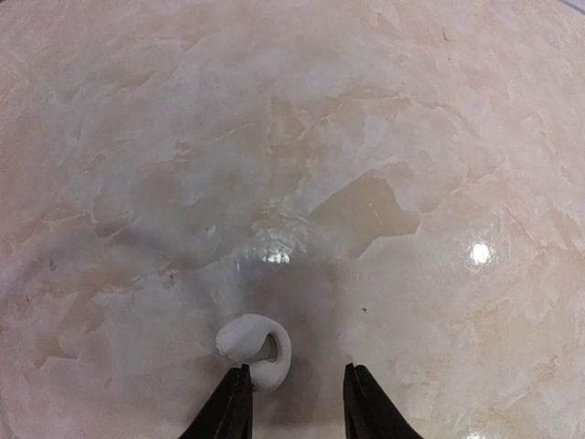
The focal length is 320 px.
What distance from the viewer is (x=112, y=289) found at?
0.113m

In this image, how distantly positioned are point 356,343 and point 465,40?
16.6cm

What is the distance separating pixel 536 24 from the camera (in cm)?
15.4

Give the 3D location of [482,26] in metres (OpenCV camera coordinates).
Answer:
(0.114, -0.117, 0.148)

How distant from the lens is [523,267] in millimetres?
120

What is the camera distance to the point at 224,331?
0.109 m

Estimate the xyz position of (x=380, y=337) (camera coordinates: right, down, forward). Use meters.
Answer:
(0.033, 0.044, 0.113)

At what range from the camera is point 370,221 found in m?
0.122

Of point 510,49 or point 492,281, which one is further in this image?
point 510,49

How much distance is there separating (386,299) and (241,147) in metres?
0.081

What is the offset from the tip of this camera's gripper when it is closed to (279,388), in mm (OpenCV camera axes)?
(-7, 11, 14)

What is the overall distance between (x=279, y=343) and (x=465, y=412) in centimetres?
8.7

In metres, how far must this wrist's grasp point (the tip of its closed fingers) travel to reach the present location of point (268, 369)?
0.018

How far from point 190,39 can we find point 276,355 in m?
0.147

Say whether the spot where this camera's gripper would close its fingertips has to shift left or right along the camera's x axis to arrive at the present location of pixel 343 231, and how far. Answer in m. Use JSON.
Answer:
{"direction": "right", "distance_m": 0.017}

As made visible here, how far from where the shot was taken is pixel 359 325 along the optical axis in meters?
0.114

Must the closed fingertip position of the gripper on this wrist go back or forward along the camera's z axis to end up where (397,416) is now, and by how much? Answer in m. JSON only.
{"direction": "back", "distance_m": 0.032}

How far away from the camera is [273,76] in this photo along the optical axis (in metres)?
0.133

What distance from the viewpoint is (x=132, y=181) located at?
12.2 centimetres

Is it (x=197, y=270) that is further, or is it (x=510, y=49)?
(x=510, y=49)

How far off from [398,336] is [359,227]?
0.146 feet

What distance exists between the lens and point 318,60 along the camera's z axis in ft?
0.445

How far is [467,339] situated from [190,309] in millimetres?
111

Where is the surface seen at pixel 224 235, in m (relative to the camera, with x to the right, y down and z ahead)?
(-0.026, 0.006, 0.119)
